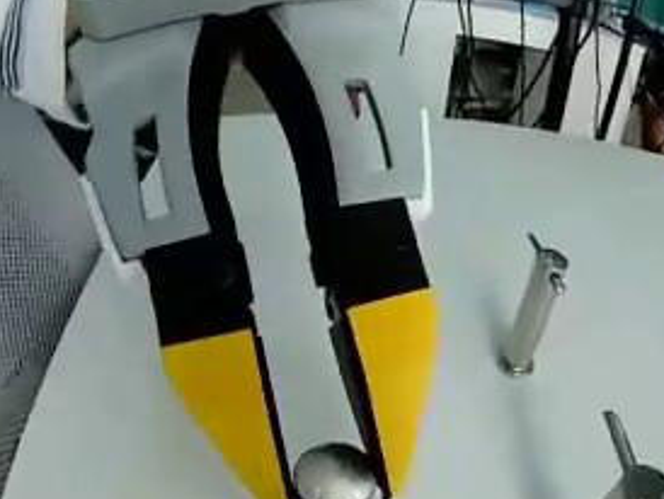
depth offset the spot at pixel 524,134 relative to the spot at pixel 52,434 (inches) ... 12.4
the spot at pixel 52,434 distance from the spot at pixel 524,134 (inches) ... 19.3
the spot at pixel 616,47 z-depth (inches) ... 63.2
the spot at pixel 553,291 camera range (inches) ... 7.7
more distant of the spot at pixel 529,173 / the spot at pixel 39,156 ... spot at pixel 529,173
the spot at pixel 529,173 to the spot at pixel 553,291 dist (inches) ... 9.8
sensor-to-spot at pixel 585,192 distance (inches) ... 15.7
